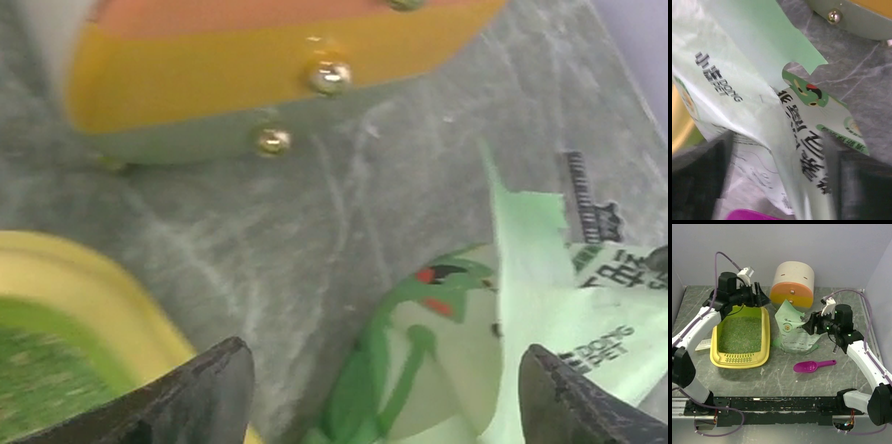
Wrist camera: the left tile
* **the litter near <435, 404> along-axis offset from the fingertips:** 2.9 in
* **the litter near <435, 404> side relative to gripper (left/right):** Right
